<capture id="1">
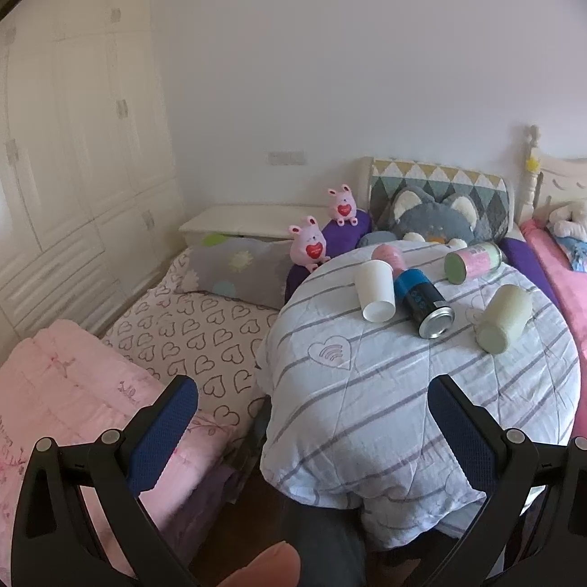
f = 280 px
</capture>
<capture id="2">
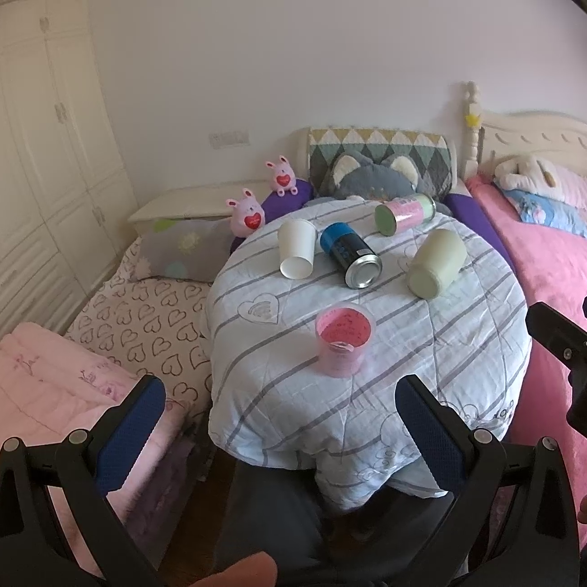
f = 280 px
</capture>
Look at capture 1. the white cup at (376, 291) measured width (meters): 0.060
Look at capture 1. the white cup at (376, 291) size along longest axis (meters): 0.105
